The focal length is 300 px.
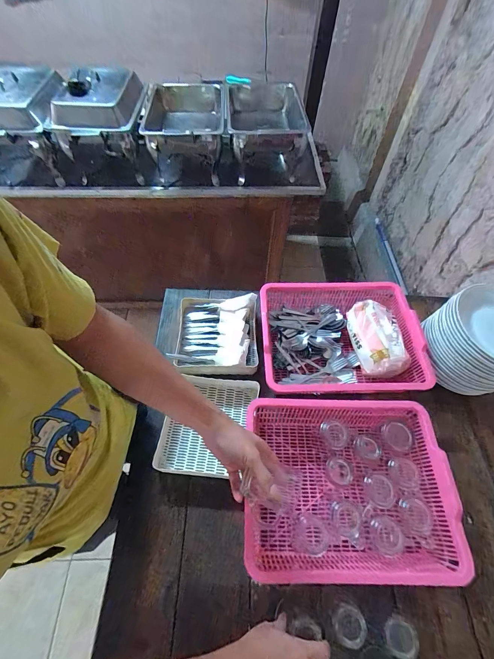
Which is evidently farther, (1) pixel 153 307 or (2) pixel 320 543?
(1) pixel 153 307

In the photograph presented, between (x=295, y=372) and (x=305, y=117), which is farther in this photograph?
(x=305, y=117)

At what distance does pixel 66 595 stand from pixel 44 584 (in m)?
0.095

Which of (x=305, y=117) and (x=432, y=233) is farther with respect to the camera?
(x=432, y=233)

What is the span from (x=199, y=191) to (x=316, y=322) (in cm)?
66.1

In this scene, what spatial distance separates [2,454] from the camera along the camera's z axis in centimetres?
26.8

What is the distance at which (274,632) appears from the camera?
1.439 ft

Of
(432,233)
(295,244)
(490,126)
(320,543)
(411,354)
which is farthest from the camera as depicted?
(295,244)

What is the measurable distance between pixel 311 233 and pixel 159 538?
199.7cm

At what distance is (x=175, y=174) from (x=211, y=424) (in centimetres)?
93.9

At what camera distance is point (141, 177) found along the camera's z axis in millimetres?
1051

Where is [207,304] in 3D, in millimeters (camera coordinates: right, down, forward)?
(-114, -71, 855)

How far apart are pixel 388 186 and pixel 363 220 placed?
238 mm

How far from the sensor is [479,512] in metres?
0.652

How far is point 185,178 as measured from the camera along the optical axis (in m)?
1.091

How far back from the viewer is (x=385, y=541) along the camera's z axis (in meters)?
0.539

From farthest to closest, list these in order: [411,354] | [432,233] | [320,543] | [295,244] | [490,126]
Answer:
[295,244] → [432,233] → [490,126] → [411,354] → [320,543]

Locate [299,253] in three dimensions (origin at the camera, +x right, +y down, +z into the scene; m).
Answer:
(0.368, -0.530, 2.077)

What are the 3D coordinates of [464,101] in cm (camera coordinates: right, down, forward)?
(88.9, -93.2, 122.1)

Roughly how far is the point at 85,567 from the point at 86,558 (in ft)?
0.106

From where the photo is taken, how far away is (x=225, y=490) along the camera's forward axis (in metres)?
0.640

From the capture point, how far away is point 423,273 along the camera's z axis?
58.30 inches

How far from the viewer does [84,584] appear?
1.118m
